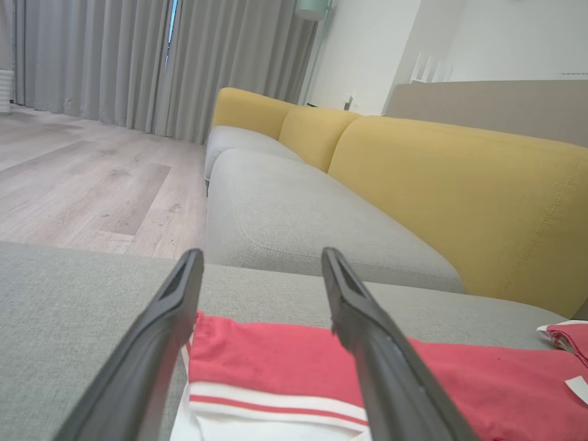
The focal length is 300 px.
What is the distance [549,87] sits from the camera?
3.288 feet

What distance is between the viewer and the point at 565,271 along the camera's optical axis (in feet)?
2.307

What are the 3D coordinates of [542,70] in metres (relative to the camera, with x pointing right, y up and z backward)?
(0.995, 0.600, -1.287)

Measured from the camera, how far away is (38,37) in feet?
8.546

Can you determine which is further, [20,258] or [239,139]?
[239,139]

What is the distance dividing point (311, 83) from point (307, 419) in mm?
3419

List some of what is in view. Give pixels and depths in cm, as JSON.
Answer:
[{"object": "grey sofa seat", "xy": [297, 221], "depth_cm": 65.9}]

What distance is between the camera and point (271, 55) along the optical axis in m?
3.295

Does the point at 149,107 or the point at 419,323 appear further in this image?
the point at 149,107

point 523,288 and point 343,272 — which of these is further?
point 523,288

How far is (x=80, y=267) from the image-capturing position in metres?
0.282

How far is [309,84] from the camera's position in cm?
325.8

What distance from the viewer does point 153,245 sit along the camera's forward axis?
105.7 centimetres

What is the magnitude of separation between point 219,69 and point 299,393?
3561 mm

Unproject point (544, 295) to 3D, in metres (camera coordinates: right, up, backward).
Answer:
(0.569, -0.172, -0.719)

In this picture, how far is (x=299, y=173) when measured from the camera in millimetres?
1170

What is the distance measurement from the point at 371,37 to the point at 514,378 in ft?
7.727

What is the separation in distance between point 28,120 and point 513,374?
327.6 centimetres
